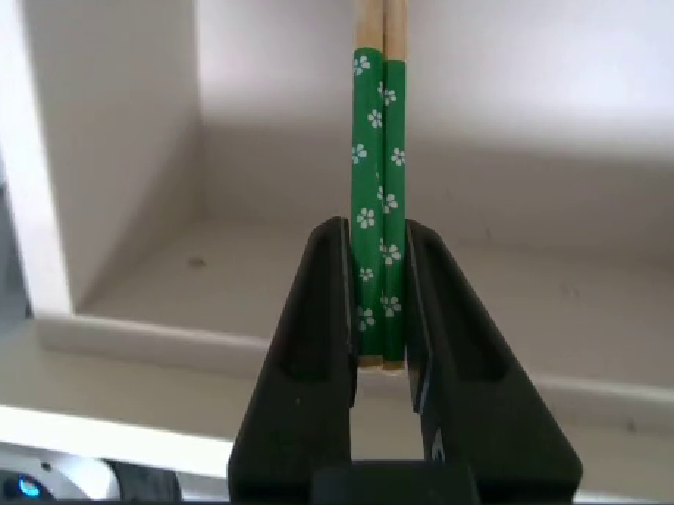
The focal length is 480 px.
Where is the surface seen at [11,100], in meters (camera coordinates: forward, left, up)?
(0.153, 0.105, 0.049)

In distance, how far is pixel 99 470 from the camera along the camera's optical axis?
0.283 meters

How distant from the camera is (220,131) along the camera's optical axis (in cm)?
29.5

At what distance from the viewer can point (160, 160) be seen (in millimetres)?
244

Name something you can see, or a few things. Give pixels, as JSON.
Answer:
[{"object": "chopsticks", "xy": [382, 159]}]

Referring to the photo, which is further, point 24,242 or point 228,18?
point 228,18

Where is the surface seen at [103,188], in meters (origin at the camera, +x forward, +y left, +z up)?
(0.196, 0.096, 0.026)

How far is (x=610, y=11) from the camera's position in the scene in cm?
25.0

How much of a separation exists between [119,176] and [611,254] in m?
0.287

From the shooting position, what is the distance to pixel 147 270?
22.9cm

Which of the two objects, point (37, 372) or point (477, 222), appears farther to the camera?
point (477, 222)

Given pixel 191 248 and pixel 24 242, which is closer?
pixel 24 242

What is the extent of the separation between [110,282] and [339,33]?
7.01 inches

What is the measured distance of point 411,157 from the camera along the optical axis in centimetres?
29.5

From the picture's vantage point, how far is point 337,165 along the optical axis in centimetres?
29.9

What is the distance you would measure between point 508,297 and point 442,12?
0.159m

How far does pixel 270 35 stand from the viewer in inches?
10.75

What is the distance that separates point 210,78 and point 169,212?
87mm
